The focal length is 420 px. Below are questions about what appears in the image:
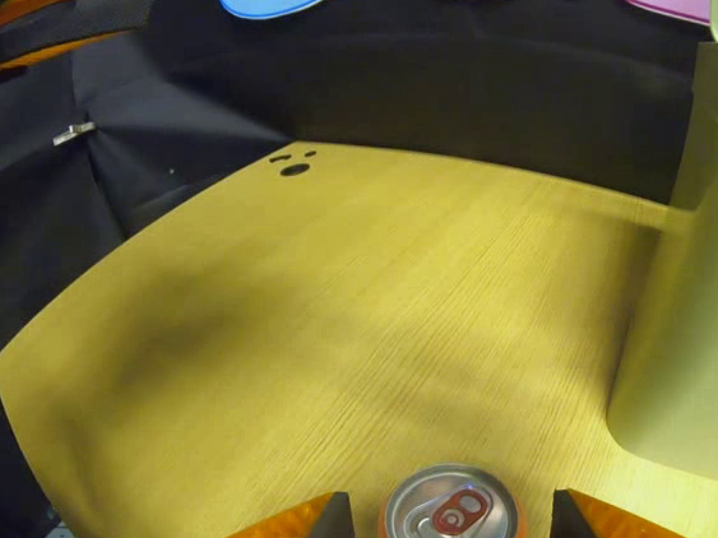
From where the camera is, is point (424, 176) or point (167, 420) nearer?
point (167, 420)

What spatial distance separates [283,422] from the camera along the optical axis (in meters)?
0.285

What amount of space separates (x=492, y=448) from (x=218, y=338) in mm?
274

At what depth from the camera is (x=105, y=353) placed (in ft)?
1.311

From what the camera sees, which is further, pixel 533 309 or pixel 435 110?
pixel 435 110

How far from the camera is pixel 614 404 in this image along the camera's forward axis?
21.6 centimetres

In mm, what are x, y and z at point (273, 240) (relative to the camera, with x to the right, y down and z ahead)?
(-110, -43, 518)

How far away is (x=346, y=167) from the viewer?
0.680m

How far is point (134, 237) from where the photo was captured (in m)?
0.641

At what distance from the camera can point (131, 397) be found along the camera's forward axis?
33.8 centimetres

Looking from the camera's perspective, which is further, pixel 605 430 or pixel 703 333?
pixel 605 430

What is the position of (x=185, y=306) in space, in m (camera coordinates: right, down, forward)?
(-0.199, 0.040, 0.437)

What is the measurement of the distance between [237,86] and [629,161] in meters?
0.704

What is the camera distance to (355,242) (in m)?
0.475

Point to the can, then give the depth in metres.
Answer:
[449, 522], 0.111 metres

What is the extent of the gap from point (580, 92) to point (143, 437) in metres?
0.617

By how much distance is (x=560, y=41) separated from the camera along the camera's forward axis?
1.201 feet

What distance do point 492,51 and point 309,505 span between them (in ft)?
1.768
